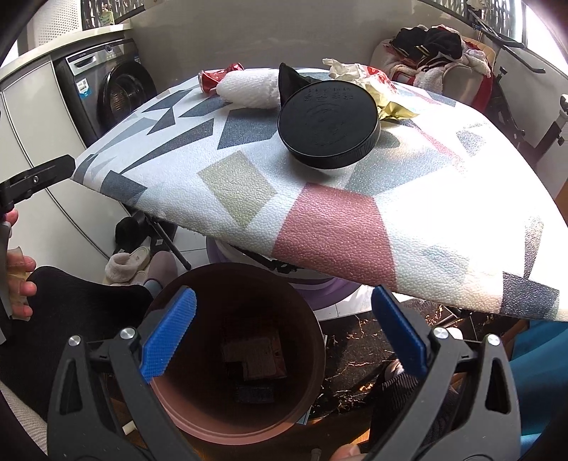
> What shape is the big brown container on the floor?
Round, like a bowl
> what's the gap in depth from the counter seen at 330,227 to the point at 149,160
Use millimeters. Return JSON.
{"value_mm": 82}
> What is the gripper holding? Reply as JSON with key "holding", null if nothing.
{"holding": null}
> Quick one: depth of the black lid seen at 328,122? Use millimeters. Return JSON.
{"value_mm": 166}
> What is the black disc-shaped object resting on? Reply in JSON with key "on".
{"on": "patterned tabletop"}
